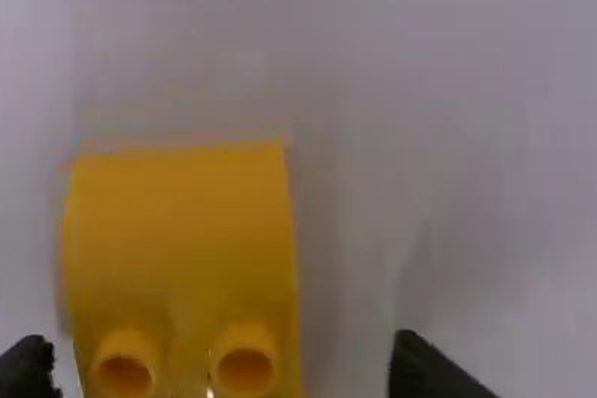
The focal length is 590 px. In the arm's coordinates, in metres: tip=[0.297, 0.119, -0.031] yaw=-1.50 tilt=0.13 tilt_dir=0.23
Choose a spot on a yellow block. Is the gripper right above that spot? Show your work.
Yellow block: pixel (184, 252)
Going straight down, the gripper lands at: (222, 367)
Error right in the image ≈ -0.004 m
Error up in the image ≈ 0.027 m
Image right, in the arm's axes = (cos(yaw), sin(yaw)) = (cos(-1.50), sin(-1.50)) = (0.071, -0.997)
Image up, in the arm's axes = (-sin(yaw), cos(yaw)) = (0.997, 0.071)
Move = error right * image right + error up * image up = -0.004 * (0.071, -0.997) + 0.027 * (0.997, 0.071) = (0.027, 0.006) m
Target = tip + move = (0.297, 0.119) + (0.027, 0.006) = (0.324, 0.125) m
Length of the move = sqrt(0.027^2 + 0.006^2) = 0.028 m
Lined up (within 0.02 m)? 0.028 >= 0.02, so no
